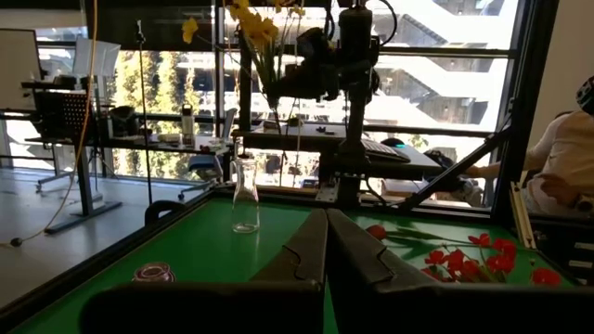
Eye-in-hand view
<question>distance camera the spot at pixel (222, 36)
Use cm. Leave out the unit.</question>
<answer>318.3</answer>
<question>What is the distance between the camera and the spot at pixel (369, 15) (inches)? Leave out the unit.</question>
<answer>19.8</answer>
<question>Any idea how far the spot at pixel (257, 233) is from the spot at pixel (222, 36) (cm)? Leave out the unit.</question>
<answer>310.2</answer>
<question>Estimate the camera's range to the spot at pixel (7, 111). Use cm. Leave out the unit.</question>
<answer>296.0</answer>
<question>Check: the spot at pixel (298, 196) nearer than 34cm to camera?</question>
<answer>no</answer>
